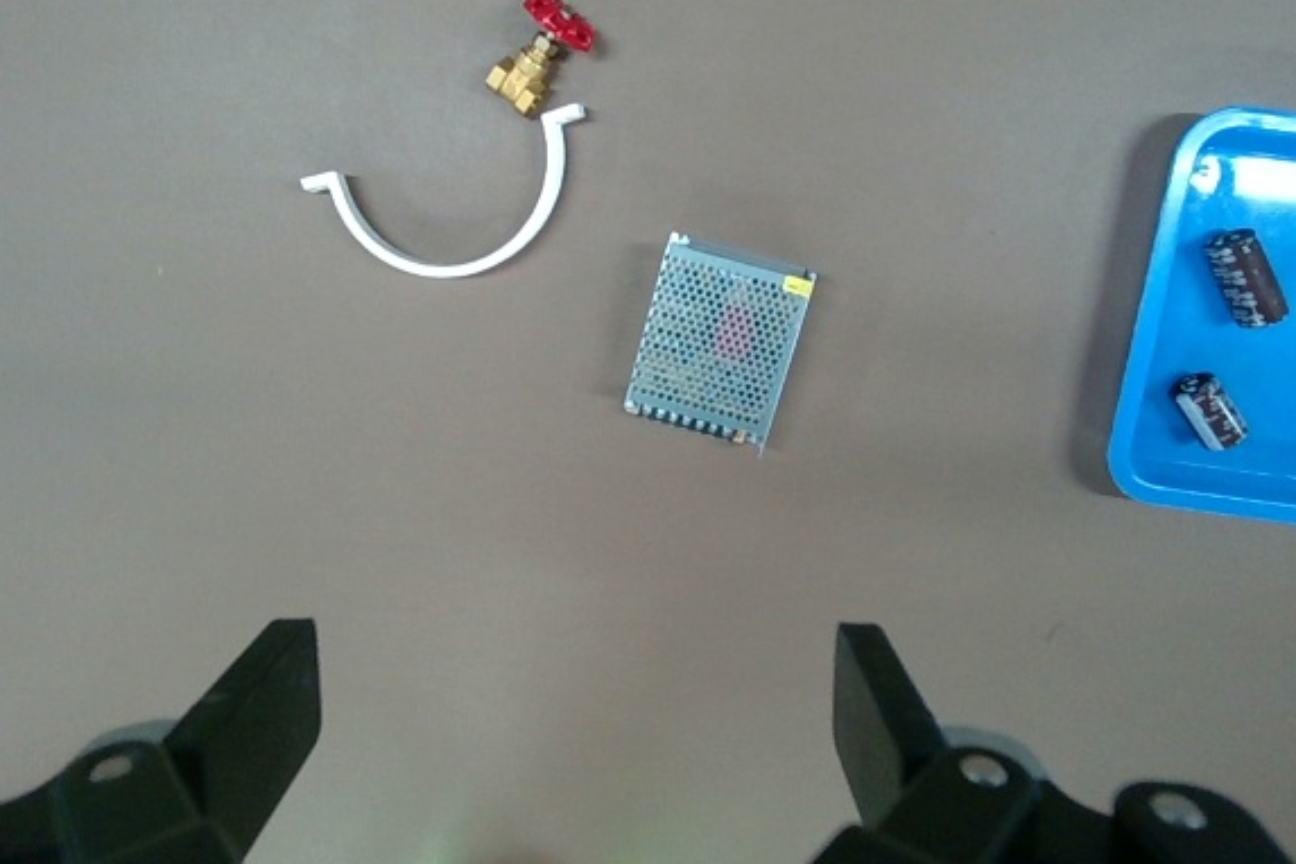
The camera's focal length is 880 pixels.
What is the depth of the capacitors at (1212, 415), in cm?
59.0
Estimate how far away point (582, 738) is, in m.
0.677
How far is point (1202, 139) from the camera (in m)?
0.550
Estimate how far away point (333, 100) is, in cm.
60.8
